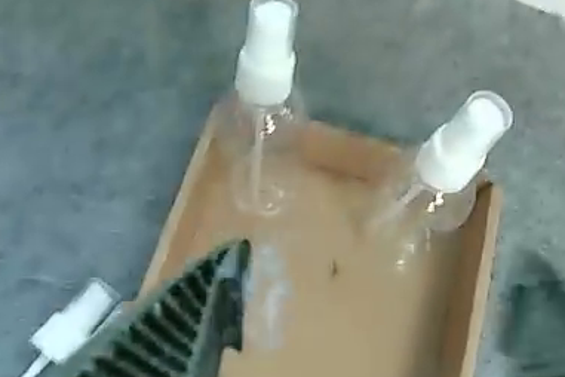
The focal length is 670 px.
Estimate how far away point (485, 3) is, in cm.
43.6
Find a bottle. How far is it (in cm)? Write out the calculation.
Position in the image: (263, 119)
Endpoints: (223, 103), (301, 103)
Apparent size = 301 − 223 = 78 px
True size ≈ 3.6 cm
Distance = focal length × true size ÷ apparent size = 670 × 3.6 ÷ 78 = 30.9 cm
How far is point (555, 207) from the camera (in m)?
0.379
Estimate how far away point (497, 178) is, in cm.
38.4
